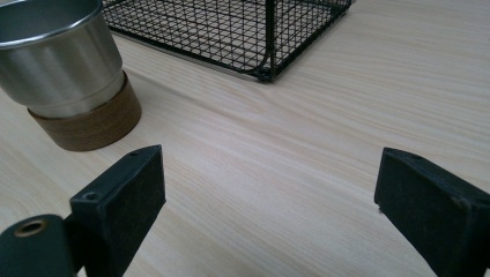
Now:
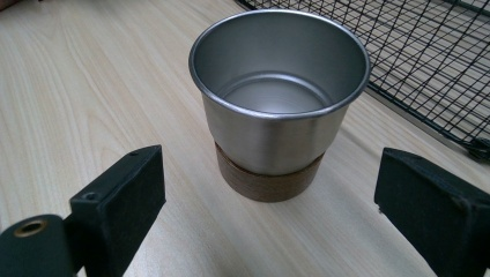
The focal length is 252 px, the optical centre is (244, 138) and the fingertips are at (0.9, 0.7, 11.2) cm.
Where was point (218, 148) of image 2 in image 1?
[32, 113]
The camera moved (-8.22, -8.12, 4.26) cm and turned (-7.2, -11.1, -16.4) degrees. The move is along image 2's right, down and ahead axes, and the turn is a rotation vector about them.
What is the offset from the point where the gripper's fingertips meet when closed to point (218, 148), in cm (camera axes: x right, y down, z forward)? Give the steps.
Same point in image 1: (32, 113)
Lens distortion: small
Without the rotation = (32, 113) rotated by (7.2, 11.1, 16.4) degrees = (117, 39)
Disparity in y = 39 − 148 = -109 px
Pixels from centre = 39 − 138 = -99 px
Depth = (focal length × move down − pixels from centre × move ahead) / disparity = (252 × (-8.12) − (-99) × 4.26) / (-109) = (-2046.24 − (-421.74)) / (-109) = -1624.5 / (-109) = 14.9 cm
Right of the camera = (x − centre x) × depth / focal length = (218 − 244) × 14.9 / 252 = -1.5 cm
Down from the camera = (y − centre y) × depth / focal length = (148 − 138) × 14.9 / 252 = 0.6 cm
Offset = (right, down, depth) − fingertips = (-1.5, 0.6, 14.9) − (0.9, 0.7, 11.2) = (-2.4, -0.1, 3.7) cm
Would closing now pinch that exact spot? no
